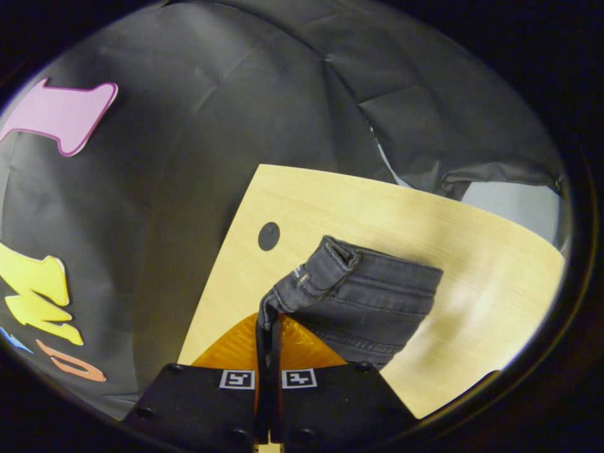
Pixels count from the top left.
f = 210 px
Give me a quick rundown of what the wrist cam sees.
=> A gripper is holding a piece of folded dark denim over a light wood-look board or tabletop. Black sheeting covers the area behind it, with colorful letter-shaped cutouts on the left side.
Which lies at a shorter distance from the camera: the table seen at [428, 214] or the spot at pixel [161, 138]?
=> table seen at [428, 214]
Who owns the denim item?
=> Can't tell who owns it from a photo.
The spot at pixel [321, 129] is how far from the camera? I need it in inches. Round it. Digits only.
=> 18
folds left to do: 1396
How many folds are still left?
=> There are 1396 folds left to do.
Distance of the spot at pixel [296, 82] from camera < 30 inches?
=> Yes.
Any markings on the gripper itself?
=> Yes, it has two black-and-white square tags, one on each side.
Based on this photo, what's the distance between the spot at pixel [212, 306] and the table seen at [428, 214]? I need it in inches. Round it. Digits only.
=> 18
